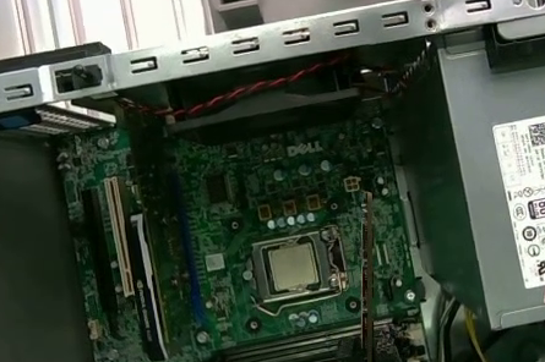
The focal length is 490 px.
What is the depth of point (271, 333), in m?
0.36
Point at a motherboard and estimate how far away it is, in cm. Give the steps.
Position in the image: (219, 251)
Edges: (84, 291), (405, 226)
Span in pixels = √((405 − 84)² + (291 − 226)²) = 328 px
Actual span ≈ 24.2 cm
Distance from the camera = focal length × actual span / span in pixels = 490 × 24.2 / 328 = 36.2 cm
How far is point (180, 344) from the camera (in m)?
0.31
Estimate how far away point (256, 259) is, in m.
0.36
